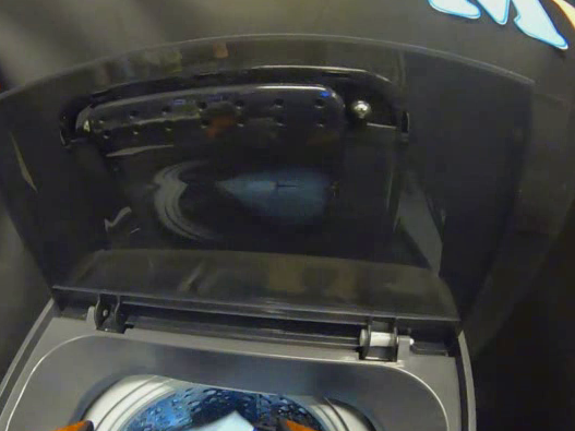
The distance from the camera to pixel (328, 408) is 246mm.
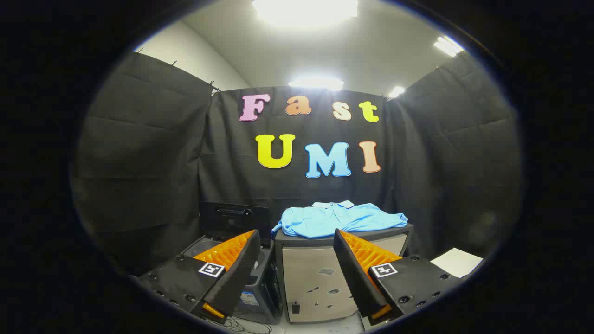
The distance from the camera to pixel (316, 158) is 1169mm.
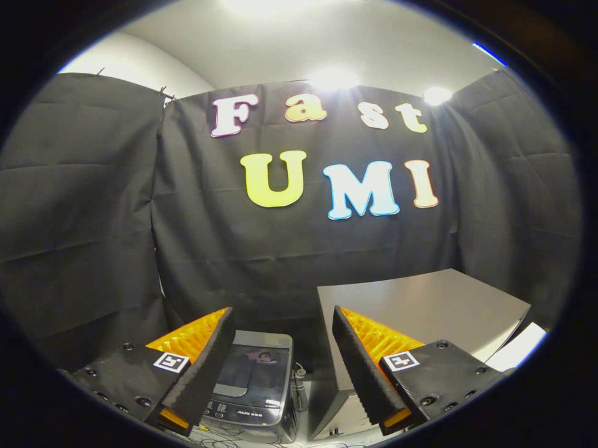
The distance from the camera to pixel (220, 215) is 929mm.
